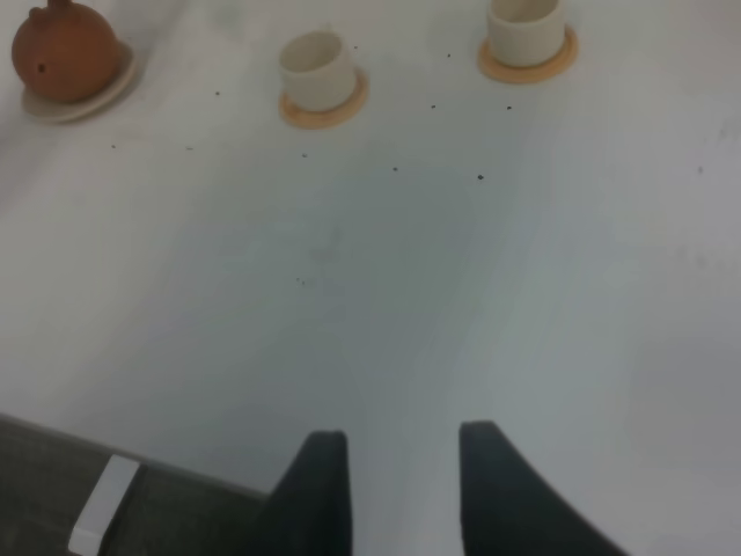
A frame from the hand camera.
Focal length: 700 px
lateral and vertical end effector move to the brown teapot (cm; positive means left and down)	(19.3, -4.2)
forward distance from the jaw tips along the gripper's axis to the brown teapot (cm)	36.6
